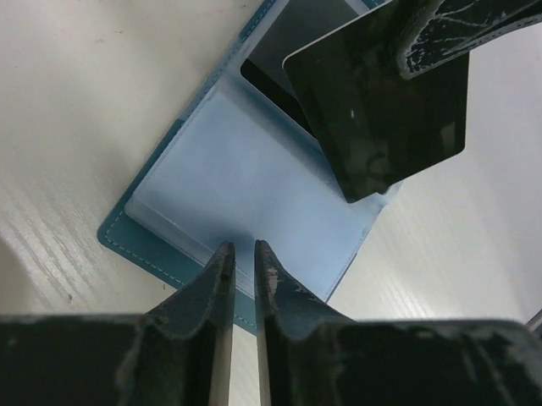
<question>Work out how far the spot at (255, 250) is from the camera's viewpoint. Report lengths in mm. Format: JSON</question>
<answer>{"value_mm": 150}</answer>
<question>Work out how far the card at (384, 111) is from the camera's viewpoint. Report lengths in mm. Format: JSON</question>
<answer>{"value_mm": 129}</answer>
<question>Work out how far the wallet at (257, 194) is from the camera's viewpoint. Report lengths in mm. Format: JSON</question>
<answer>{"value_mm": 152}</answer>
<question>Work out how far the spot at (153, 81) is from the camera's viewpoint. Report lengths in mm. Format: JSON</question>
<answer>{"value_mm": 144}</answer>
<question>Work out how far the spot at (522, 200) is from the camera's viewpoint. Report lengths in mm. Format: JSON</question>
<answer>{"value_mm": 224}</answer>
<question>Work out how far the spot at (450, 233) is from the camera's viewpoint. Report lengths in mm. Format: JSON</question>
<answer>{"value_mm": 206}</answer>
